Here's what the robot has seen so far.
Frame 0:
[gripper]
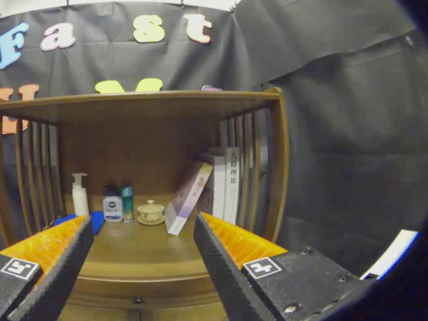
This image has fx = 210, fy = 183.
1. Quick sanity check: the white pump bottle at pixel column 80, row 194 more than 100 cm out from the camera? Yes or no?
no
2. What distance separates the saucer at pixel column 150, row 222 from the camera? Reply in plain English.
It's roughly 63.0 cm from the lens.
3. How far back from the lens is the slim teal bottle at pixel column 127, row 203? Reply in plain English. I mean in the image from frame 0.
I'd say 62.6 cm.
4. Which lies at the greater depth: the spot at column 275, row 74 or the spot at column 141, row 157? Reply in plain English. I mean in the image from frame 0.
That's the spot at column 275, row 74.
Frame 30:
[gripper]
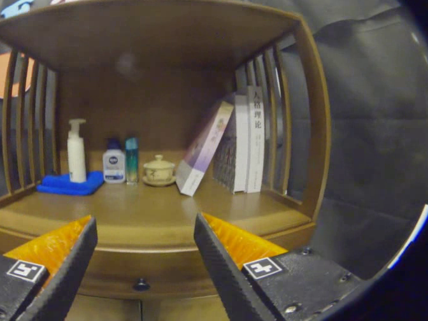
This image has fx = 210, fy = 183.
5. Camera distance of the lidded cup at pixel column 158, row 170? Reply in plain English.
Depth: 53.5 cm.
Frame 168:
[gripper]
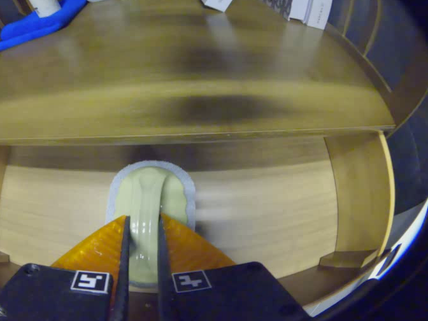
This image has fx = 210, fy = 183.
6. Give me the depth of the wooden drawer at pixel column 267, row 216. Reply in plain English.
I'd estimate 22.7 cm.
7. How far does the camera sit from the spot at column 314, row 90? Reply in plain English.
14.7 cm from the camera.
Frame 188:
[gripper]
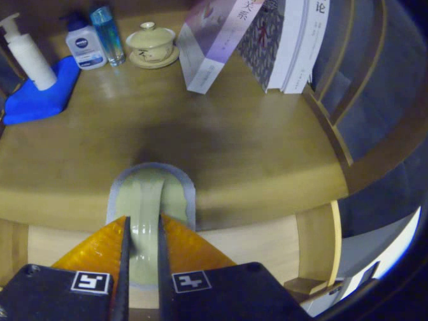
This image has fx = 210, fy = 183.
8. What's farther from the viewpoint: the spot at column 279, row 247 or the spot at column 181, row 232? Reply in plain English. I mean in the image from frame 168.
My answer is the spot at column 279, row 247.
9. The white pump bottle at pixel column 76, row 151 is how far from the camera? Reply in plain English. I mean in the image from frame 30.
Estimated at 46.0 cm.
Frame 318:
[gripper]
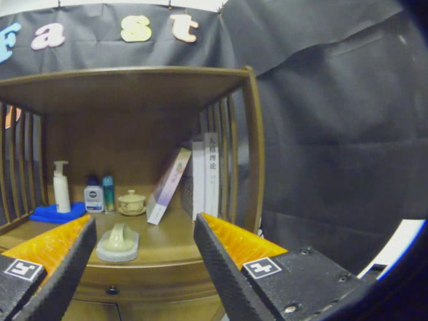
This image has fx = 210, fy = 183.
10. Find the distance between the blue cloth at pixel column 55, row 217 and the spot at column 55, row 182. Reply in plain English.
Around 13.1 cm, point to point.
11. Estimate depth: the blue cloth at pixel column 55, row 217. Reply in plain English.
Looks like 45.4 cm.
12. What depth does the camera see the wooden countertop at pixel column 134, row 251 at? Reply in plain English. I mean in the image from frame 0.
Roughly 46.9 cm.
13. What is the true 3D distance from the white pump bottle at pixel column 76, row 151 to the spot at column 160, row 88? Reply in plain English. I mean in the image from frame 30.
I get 32.6 cm.
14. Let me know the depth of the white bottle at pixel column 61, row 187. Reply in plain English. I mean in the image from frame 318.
The camera is 50.7 cm from the white bottle at pixel column 61, row 187.
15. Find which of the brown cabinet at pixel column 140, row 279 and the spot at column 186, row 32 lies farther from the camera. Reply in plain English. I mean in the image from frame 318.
That's the spot at column 186, row 32.
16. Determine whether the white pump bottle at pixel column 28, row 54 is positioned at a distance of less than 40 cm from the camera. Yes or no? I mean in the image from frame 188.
yes
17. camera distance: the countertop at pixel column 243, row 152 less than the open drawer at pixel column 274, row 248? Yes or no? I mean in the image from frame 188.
yes
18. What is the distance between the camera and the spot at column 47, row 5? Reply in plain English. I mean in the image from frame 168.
Estimated at 14.3 cm.
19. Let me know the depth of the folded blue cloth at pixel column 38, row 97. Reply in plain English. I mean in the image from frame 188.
That's 23.0 cm.
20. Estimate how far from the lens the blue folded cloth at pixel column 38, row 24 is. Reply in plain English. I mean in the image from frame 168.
Estimated at 14.1 cm.
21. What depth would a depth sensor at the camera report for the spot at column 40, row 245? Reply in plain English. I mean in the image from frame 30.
Close to 7.6 cm.
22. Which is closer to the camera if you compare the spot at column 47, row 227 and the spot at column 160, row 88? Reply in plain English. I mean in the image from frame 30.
Should be the spot at column 47, row 227.
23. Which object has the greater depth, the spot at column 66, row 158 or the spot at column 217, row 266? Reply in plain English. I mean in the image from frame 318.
I'd go with the spot at column 66, row 158.
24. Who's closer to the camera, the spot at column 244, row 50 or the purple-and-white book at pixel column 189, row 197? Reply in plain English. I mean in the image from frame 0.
Pretty sure it's the purple-and-white book at pixel column 189, row 197.
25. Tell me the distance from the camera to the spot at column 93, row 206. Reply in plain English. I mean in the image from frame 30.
36.5 cm, roughly.
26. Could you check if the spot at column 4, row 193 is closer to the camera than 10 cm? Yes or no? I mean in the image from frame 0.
no
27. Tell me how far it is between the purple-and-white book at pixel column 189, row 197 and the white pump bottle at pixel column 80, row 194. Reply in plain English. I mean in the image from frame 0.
The distance is about 34.6 cm.
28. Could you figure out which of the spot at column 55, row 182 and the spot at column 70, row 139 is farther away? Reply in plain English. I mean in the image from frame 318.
The spot at column 70, row 139 is further away.
